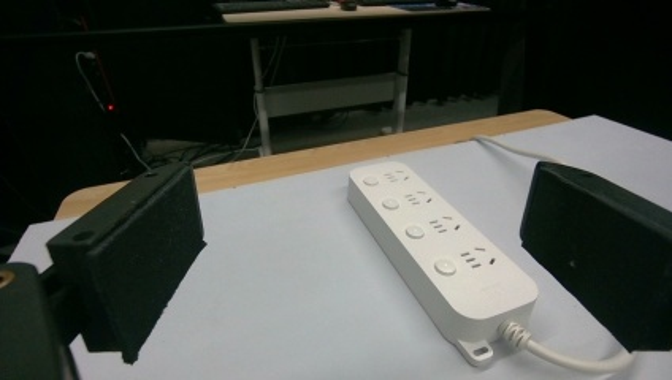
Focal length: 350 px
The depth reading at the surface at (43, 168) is 113.9 centimeters.
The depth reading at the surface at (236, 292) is 27.4 centimeters.
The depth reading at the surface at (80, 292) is 6.1 centimeters.
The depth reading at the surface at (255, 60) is 159.2 centimeters.
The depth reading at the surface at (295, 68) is 213.5 centimeters.
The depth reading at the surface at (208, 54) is 178.6 centimeters.
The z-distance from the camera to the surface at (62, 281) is 6.1 centimeters.
